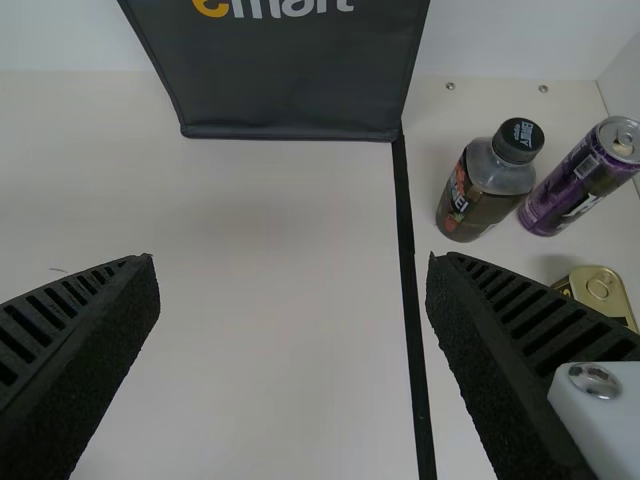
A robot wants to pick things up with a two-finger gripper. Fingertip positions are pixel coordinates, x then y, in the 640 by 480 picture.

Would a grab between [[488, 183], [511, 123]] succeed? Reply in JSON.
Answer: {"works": true}

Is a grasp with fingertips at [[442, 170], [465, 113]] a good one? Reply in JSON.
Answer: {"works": false, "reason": "misses"}

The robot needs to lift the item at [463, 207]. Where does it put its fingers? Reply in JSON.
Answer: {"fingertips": [[468, 129], [546, 184]]}

